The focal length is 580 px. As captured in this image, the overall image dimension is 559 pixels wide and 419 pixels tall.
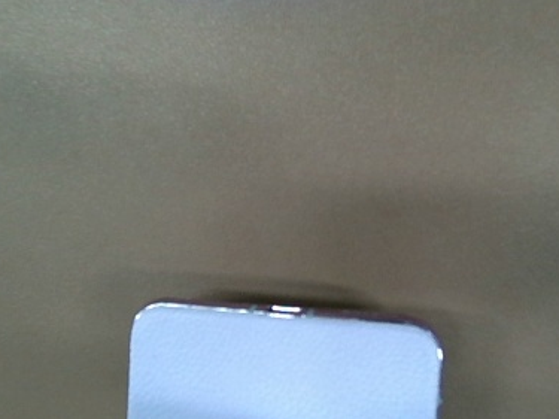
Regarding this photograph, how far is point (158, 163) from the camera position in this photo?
6.44 inches

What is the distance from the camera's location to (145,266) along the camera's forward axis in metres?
0.168

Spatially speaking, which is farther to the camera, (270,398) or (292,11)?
(292,11)

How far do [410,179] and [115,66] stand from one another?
8.5 cm

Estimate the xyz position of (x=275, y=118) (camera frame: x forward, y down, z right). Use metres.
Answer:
(0.157, -0.024, -0.001)

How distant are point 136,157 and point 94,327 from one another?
52 millimetres

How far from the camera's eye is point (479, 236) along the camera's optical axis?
0.152 meters

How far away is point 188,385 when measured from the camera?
0.135 metres

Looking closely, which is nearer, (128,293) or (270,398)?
(270,398)

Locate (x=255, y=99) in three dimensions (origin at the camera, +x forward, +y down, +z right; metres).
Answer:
(0.157, -0.029, -0.006)

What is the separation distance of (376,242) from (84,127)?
0.087 metres

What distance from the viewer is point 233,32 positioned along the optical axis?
15.6 centimetres

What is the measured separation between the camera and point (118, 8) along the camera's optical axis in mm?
160

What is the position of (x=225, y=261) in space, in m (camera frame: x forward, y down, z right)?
(0.164, 0.015, -0.015)

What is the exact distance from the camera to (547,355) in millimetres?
153

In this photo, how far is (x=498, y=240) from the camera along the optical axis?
0.151 meters

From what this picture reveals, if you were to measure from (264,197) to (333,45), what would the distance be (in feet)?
0.144

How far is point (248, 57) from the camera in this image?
0.156 m

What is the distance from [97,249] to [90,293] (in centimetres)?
1.3

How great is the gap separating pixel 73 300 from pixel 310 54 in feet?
0.322
